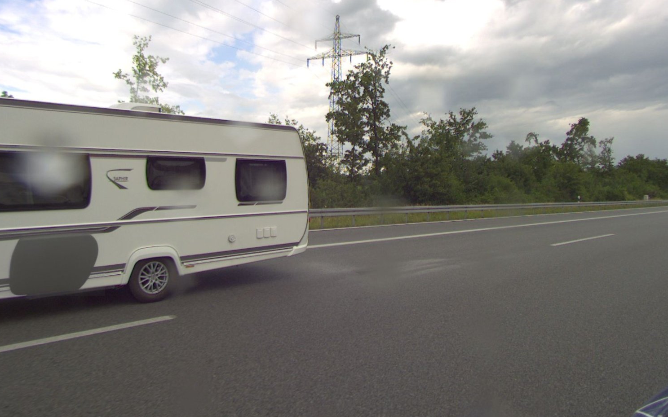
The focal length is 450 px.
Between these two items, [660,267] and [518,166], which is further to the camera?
[518,166]

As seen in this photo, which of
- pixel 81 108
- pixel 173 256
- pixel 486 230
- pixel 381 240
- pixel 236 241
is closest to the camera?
pixel 81 108

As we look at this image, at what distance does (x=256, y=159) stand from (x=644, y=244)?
1207 cm

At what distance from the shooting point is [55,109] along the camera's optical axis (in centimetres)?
490

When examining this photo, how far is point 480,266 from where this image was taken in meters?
9.20

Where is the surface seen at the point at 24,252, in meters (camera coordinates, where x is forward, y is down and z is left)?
(4.72, 0.48, 3.46)

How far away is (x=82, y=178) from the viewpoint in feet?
16.9

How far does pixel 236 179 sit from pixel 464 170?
35343mm

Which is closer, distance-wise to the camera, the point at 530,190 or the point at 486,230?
the point at 486,230

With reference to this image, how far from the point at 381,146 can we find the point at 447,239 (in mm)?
24034

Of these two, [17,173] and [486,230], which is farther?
[486,230]

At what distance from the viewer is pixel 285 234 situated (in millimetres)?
7463

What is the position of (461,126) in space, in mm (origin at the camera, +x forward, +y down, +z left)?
(45157, -7856, -12445)

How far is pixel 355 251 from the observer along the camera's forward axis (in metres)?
11.0

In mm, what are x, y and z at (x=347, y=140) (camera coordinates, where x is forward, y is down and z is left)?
(34662, -5118, -955)

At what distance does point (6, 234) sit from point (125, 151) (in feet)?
5.29

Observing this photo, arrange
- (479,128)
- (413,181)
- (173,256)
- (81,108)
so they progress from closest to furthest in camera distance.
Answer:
(81,108) < (173,256) < (413,181) < (479,128)

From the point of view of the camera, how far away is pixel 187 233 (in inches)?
243

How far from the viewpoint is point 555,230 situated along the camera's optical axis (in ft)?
59.3

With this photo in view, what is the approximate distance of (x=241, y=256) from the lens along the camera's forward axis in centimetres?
683

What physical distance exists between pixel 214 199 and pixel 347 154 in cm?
2894

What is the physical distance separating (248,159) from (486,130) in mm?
41668

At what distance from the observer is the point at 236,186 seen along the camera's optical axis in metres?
6.74
